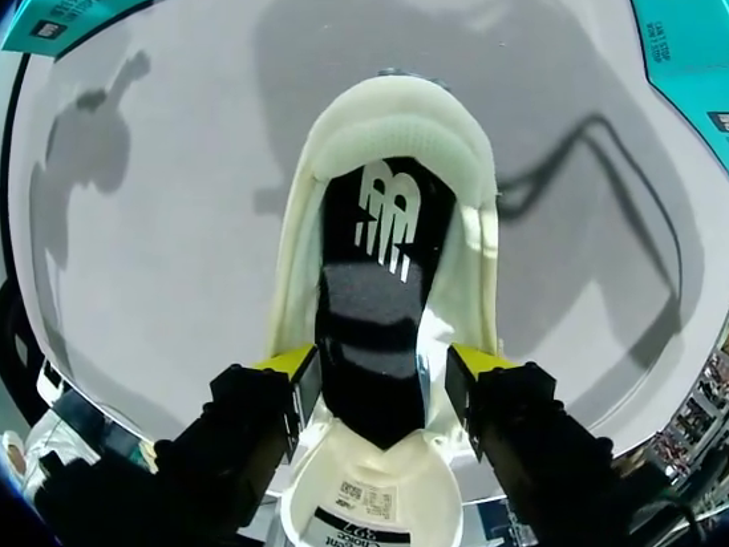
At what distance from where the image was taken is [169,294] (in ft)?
0.674

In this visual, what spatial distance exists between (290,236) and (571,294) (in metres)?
0.223

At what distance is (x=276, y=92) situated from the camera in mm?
150

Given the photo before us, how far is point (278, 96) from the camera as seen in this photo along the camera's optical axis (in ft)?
0.495

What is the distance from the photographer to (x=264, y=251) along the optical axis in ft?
0.616

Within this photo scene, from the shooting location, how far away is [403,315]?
0.134 metres

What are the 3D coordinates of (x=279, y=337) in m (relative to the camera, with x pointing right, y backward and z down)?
(-0.033, -0.103, 0.025)

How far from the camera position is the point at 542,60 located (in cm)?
12.8

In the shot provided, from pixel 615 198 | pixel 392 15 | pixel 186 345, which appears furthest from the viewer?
pixel 186 345

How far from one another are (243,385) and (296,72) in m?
0.177

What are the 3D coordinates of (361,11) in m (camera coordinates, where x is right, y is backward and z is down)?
(-0.006, -0.127, -0.173)

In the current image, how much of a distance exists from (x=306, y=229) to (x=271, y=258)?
4.09 inches

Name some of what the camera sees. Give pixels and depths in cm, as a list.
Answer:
- black insole (383,219): 12.7 cm

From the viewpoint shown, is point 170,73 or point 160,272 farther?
point 160,272

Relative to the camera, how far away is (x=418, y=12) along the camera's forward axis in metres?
0.125

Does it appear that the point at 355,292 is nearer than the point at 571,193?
Yes

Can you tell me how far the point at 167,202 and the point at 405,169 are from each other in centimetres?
18.5

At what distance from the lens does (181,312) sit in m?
0.211
